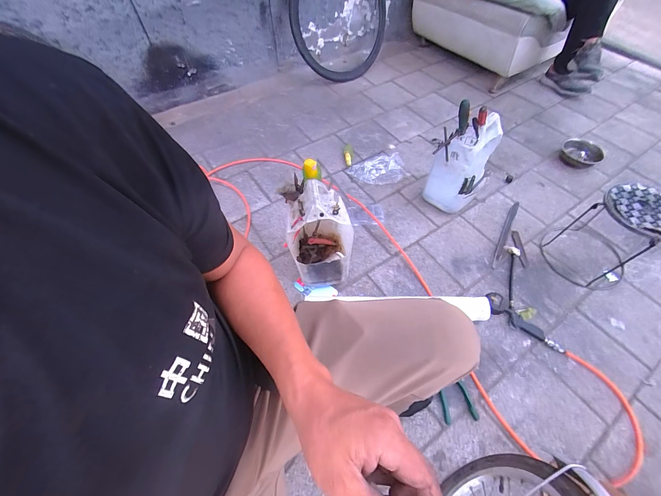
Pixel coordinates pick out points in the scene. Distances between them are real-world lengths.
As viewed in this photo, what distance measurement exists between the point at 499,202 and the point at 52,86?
53.63 inches

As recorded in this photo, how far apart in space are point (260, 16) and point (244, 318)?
169.5 centimetres

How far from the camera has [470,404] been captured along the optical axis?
795mm

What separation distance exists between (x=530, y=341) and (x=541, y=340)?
33 millimetres

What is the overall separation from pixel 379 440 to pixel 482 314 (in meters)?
0.769

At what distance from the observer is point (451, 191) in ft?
3.589

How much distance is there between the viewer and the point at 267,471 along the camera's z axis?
39.3cm

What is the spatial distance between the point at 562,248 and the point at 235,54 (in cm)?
172.7

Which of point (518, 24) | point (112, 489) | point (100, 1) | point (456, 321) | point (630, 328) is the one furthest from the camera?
point (518, 24)

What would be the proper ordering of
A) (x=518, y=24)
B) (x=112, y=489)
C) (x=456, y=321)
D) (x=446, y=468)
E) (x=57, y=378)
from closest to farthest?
(x=57, y=378)
(x=112, y=489)
(x=456, y=321)
(x=446, y=468)
(x=518, y=24)

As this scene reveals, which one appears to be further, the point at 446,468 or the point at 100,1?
the point at 100,1

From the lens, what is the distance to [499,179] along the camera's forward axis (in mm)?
1255

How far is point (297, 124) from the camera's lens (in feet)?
5.004

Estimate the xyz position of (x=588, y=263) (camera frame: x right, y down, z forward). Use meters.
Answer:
(0.932, 0.057, 1.021)

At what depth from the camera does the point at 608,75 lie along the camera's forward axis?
5.823 ft

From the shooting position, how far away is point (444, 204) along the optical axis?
1142 millimetres

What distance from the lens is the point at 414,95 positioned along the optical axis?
5.519ft

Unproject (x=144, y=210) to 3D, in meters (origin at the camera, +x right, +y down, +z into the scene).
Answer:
(-0.130, -0.026, 0.198)

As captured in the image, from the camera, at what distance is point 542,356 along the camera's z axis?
2.838 feet

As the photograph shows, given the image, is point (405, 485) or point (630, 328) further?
point (630, 328)

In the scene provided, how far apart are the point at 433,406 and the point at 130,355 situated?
82.7cm

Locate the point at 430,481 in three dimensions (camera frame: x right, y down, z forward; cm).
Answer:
(8.2, 19.1, 23.0)
